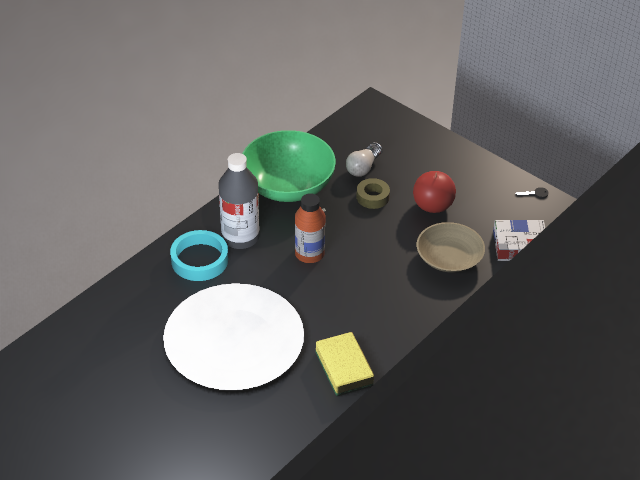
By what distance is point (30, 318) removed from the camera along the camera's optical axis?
124.91 inches

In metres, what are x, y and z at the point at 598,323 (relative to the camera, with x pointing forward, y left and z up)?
(1.660, -0.367, -0.110)

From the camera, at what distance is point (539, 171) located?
2.687 metres

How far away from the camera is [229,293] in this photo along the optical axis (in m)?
2.017

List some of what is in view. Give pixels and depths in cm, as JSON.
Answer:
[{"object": "bowl", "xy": [290, 164], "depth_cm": 224.9}, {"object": "sponge", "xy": [344, 364], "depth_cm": 189.8}]

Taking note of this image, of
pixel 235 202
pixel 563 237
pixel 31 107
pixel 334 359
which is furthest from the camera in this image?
pixel 31 107

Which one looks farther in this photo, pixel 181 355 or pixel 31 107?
pixel 31 107

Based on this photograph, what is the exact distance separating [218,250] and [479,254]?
1.422ft

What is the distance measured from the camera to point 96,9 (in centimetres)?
413.0

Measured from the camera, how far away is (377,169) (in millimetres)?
2252

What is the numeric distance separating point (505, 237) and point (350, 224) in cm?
26.3

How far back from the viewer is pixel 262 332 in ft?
6.466

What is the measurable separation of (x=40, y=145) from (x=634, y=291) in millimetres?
2313

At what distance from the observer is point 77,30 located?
13.273ft

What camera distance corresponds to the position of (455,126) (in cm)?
279.2

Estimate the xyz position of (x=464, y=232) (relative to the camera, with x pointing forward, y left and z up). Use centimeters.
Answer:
(211.5, -24.3, 1.3)

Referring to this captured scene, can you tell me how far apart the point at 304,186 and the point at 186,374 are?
1.531 feet

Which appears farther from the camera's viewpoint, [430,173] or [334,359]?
[430,173]
